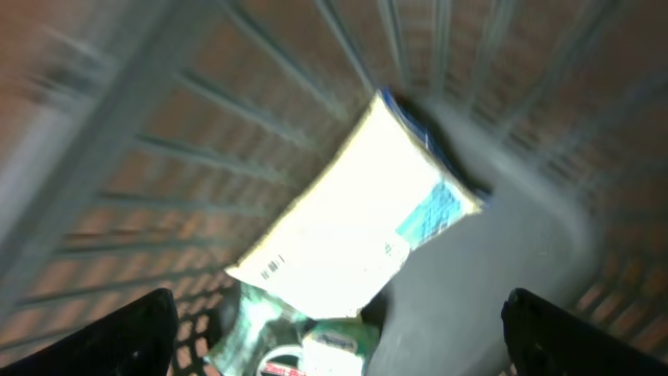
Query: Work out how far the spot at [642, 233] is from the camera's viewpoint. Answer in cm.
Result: 22.4 centimetres
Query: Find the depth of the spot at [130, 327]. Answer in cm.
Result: 7.6 centimetres
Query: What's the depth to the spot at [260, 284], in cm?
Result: 32.0 centimetres
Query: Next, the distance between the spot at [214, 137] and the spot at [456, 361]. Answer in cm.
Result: 28.1 centimetres
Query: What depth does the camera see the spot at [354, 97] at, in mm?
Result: 269 millimetres
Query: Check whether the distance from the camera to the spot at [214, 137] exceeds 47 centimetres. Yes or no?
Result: no
